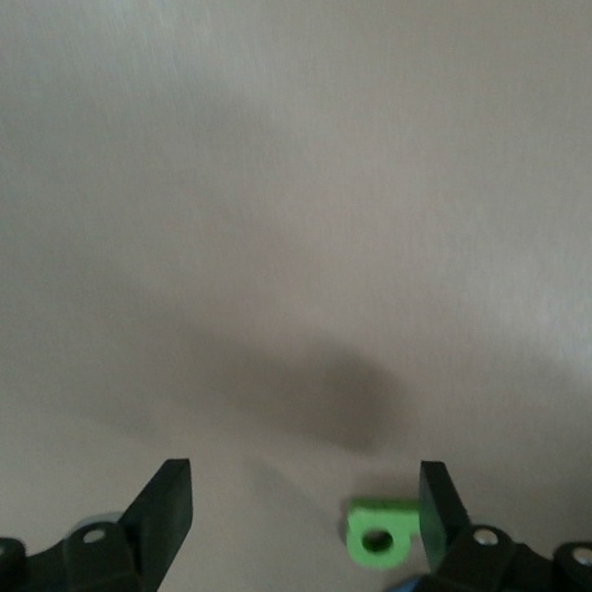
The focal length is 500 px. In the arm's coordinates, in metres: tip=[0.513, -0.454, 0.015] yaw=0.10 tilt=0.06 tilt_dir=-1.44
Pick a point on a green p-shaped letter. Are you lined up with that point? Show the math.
Green p-shaped letter: at (378, 530)
Where the gripper would land: (307, 466)
Error right in the picture ≈ 0.027 m
Error up in the picture ≈ -0.026 m
Picture right, in the arm's axes = (cos(yaw), sin(yaw)) = (cos(0.10), sin(0.10)) = (0.995, 0.100)
Picture up, in the arm's axes = (-sin(yaw), cos(yaw)) = (-0.100, 0.995)
Move = error right × picture right + error up × picture up = 0.027 × (0.995, 0.100) + (-0.026) × (-0.100, 0.995) = (0.029, -0.023) m
Target = tip + move = (0.513, -0.454) + (0.029, -0.023) = (0.542, -0.477) m
Distance to move = √(0.029² + (-0.023)²) = 0.037 m
Lined up (within 0.02 m)? 0.037 ≥ 0.02, so no
